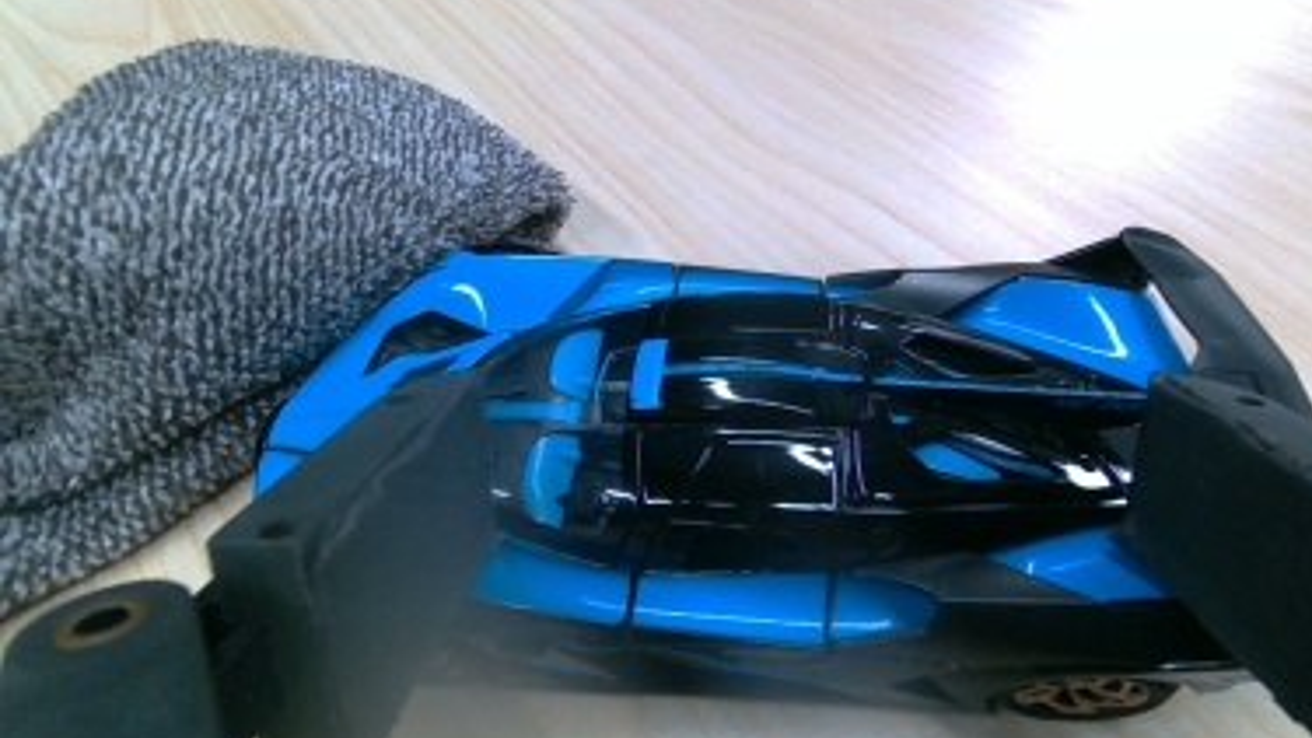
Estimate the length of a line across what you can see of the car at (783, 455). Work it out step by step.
Physical size: about 6.1 cm
Edges: (778, 275), (791, 687)
Size in the image = sqrt((791 - 778)^2 + (687 - 275)^2) = 412 px
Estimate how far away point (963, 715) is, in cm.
10.7
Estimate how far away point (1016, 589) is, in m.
0.090
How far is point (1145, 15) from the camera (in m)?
0.239
